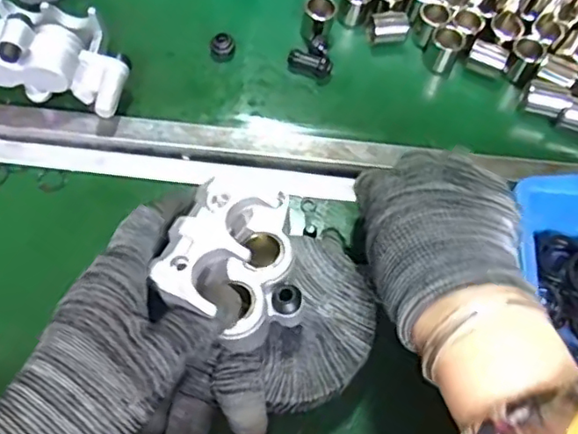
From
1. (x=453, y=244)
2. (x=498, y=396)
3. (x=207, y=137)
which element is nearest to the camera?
(x=498, y=396)

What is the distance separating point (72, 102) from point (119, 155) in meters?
0.059

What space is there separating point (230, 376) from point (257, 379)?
1.5 cm

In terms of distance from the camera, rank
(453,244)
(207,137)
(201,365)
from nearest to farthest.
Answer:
(453,244) < (201,365) < (207,137)

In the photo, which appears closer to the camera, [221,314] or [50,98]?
[221,314]

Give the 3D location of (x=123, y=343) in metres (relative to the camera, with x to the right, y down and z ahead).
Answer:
(-0.071, 0.054, 0.258)

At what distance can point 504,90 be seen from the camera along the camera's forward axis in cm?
48.4

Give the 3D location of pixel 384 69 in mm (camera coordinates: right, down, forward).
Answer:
(76, -117, 478)

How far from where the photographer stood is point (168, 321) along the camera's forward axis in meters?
0.280

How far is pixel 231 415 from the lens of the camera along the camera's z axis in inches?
12.84

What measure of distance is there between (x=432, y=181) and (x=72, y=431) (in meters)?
0.203

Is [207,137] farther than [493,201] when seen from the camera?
Yes

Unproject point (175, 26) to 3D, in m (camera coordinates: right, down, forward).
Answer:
(-0.091, -0.151, 0.480)

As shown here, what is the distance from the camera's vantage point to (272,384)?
0.330m

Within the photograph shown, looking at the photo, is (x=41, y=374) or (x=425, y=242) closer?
(x=41, y=374)

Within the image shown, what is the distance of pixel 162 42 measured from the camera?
0.472 metres

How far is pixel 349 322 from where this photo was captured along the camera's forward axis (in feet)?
1.144

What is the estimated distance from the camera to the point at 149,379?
10.10 inches

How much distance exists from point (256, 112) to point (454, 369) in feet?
0.822

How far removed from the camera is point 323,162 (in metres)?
0.423

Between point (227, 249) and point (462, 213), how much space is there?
0.117 meters

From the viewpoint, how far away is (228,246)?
297 millimetres

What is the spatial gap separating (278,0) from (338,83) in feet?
0.313
